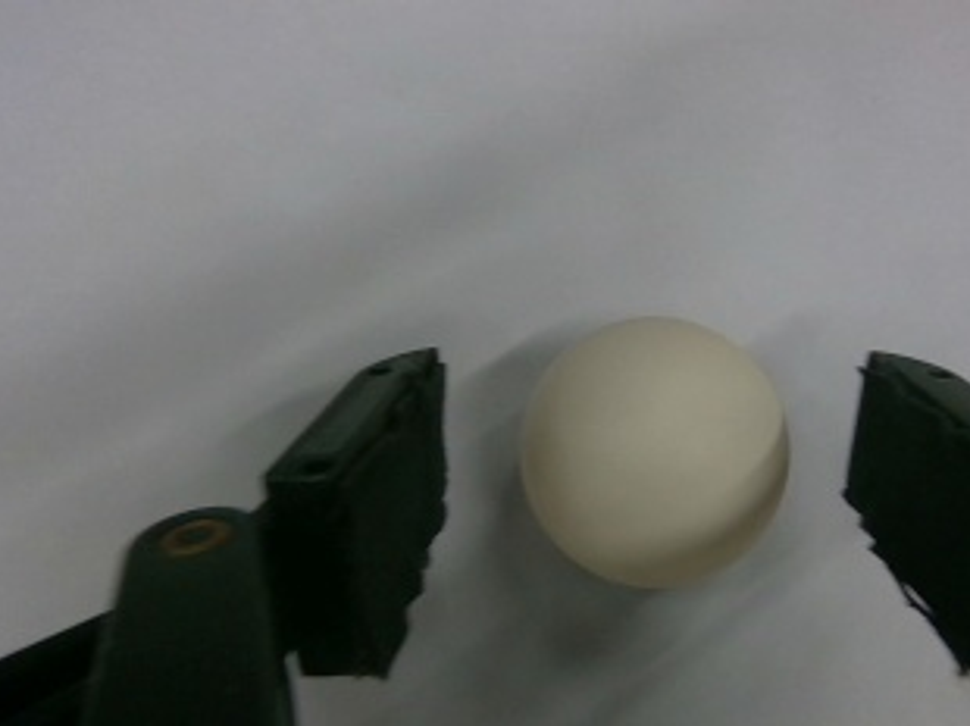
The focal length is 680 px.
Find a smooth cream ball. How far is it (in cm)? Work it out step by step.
Pixel: (655, 461)
Edge pixels: (655, 320), (655, 586)
Size in the image = 586 - 320 = 266 px
True size ≈ 3.7 cm
Distance from the camera = focal length · true size / size in the image = 680 · 3.7 / 266 = 9.5 cm
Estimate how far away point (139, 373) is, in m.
0.120
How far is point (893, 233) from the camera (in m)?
0.137
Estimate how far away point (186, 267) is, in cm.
12.5
